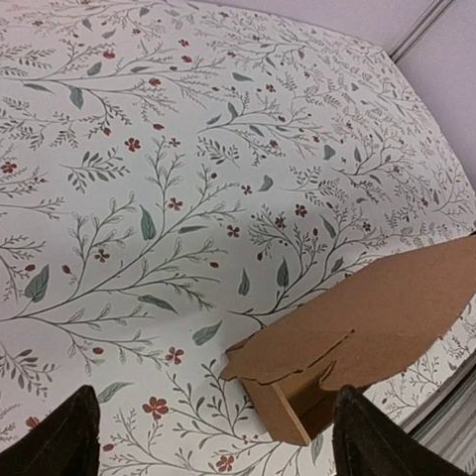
Determine how far the end effector tips are from the red flower at (156, 406). I need it in cm. Round it. Number only. Answer: 18
